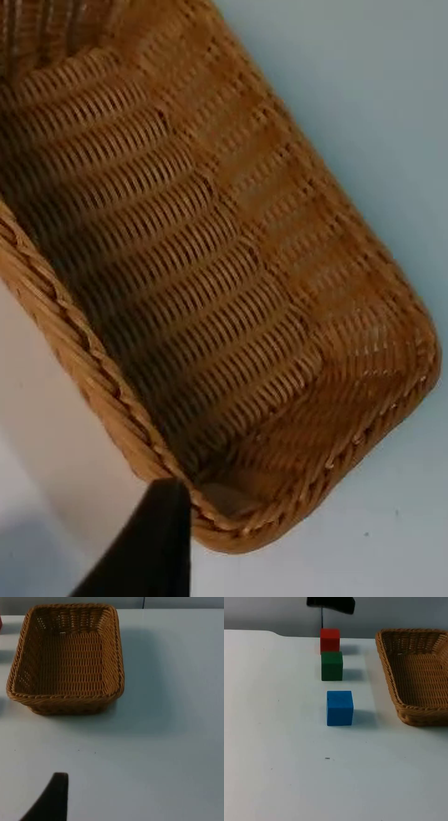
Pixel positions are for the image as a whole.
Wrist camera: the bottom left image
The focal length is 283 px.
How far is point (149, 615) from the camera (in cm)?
73.3
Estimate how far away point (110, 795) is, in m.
0.415
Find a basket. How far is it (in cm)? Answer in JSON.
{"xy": [68, 658], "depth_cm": 62.0}
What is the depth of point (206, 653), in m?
0.622
